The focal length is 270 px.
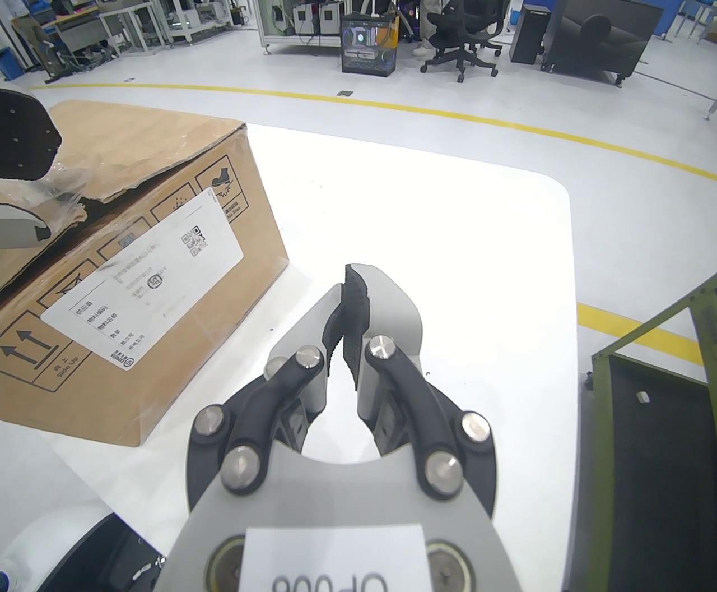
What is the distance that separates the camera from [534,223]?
355mm

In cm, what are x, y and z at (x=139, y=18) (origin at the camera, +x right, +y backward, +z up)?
(-309.1, -349.9, 395.5)

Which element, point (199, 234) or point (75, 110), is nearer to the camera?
point (199, 234)

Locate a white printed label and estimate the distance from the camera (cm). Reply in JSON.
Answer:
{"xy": [146, 269], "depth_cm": 17.8}

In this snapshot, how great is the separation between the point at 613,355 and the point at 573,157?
4.933 feet

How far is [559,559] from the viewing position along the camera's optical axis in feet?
0.539

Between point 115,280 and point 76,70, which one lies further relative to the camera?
point 76,70

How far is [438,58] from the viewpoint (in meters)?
2.403

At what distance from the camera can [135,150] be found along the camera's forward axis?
7.19 inches

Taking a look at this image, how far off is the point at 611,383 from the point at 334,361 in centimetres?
86.8

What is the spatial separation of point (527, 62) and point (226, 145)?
3.921m

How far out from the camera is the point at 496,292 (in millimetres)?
296

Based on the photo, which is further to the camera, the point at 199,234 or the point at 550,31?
the point at 550,31

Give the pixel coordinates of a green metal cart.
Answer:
(655, 364)

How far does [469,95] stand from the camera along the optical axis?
2.148 m

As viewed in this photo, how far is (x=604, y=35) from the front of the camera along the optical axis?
211.0 centimetres

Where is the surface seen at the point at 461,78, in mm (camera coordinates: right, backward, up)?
(1000, -2273, 1855)

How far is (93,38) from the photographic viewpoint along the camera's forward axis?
3.457m

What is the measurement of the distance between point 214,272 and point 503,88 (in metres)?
3.037
